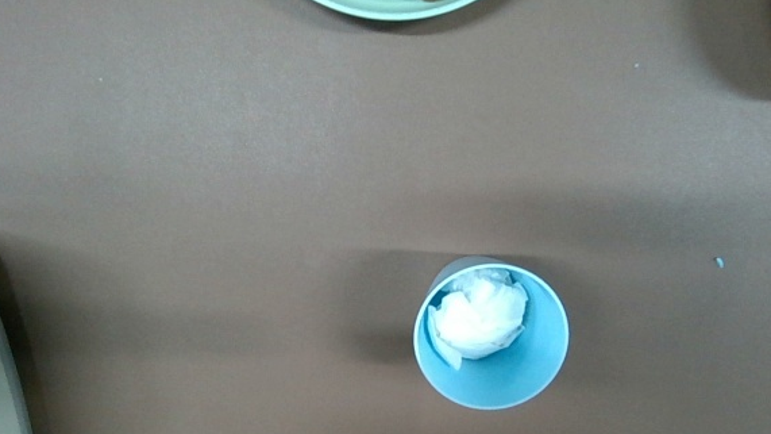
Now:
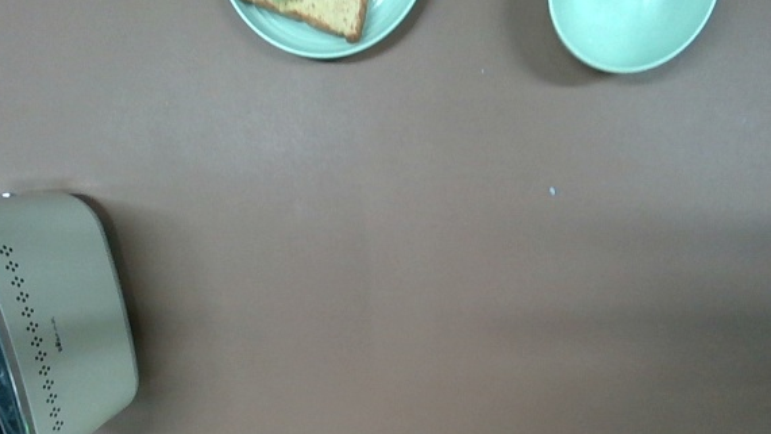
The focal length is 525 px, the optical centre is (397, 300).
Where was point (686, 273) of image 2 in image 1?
out of view
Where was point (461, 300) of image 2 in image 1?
[559, 418]
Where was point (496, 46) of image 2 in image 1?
[664, 27]
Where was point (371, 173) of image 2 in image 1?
[439, 218]
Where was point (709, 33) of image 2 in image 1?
out of view
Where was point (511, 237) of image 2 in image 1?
[647, 329]
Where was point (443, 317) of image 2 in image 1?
out of view
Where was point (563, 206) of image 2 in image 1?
[734, 287]
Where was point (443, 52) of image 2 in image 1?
[576, 29]
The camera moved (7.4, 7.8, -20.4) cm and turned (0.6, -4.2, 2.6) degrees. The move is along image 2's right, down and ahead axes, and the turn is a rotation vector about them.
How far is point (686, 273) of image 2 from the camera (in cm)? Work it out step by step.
In image 1: out of view, so can't triangulate
Estimated depth ≈ 52.4 cm
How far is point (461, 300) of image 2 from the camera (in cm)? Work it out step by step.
In image 1: (559, 418)
Lens distortion: small
Without the rotation = (559, 418) rotated by (-0.6, 4.2, -2.6) degrees = (608, 418)
Disparity in x = 608 − 461 = 147 px
Pixels from centre = 608 − 397 = 211 px
Depth = (focal length × move right − pixels from centre × move ahead) / disparity = (525 × 7.4 − 211 × (-20.4)) / 147 = (3885 − (-4304.4)) / 147 = 8189.4 / 147 = 55.7 cm
